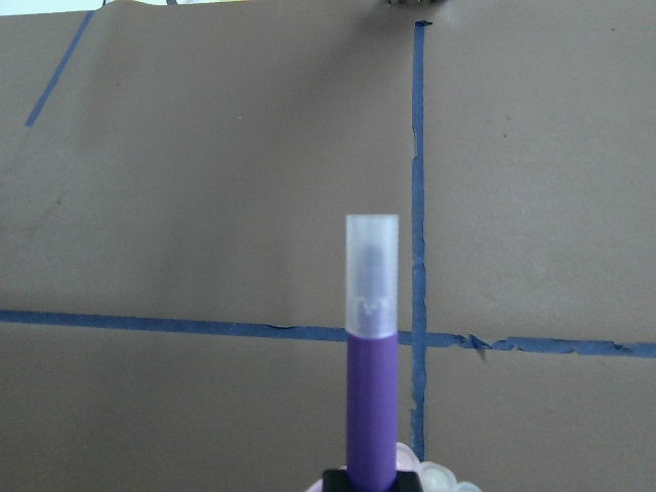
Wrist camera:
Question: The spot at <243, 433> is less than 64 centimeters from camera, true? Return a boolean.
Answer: True

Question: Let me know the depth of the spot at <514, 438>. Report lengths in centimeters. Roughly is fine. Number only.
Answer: 29

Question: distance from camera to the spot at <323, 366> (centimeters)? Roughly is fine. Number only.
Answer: 33

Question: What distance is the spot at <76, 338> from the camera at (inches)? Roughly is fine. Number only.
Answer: 14

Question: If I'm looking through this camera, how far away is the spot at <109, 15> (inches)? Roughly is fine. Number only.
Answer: 23

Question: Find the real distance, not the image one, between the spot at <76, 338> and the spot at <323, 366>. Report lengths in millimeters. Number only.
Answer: 192

